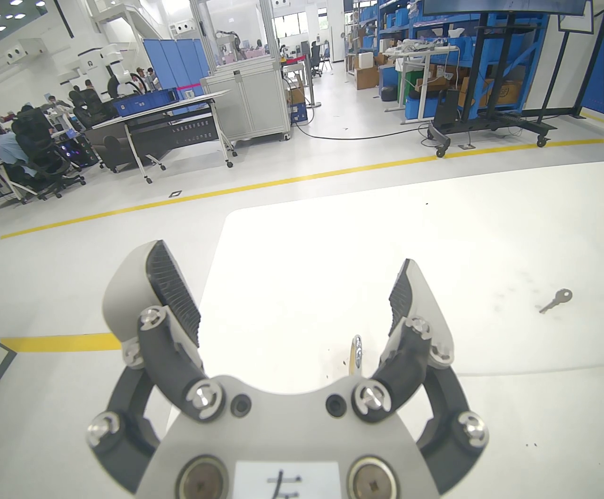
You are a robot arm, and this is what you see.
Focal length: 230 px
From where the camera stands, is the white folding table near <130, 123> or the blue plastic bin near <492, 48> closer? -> The blue plastic bin, I think.
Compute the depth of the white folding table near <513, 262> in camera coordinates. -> Roughly 31.1 cm from the viewpoint.
